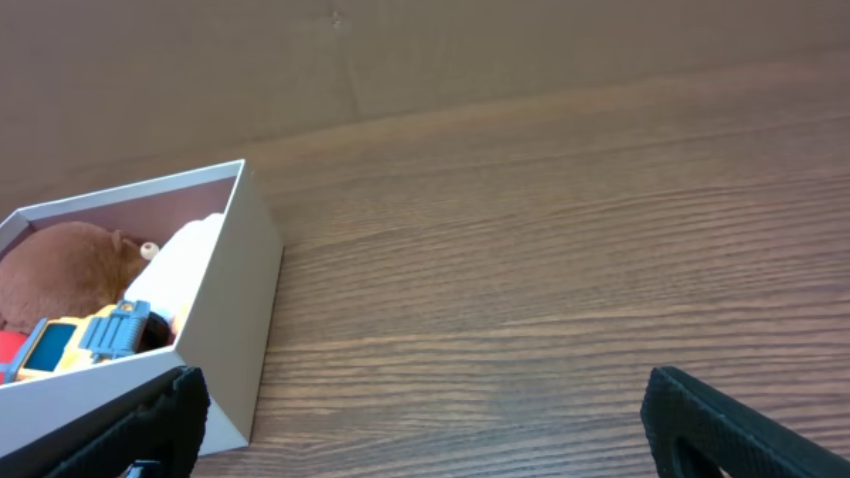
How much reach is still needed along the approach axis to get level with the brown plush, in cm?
I'd say 20.2 cm.
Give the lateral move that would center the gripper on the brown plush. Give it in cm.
24.5 cm left or so.
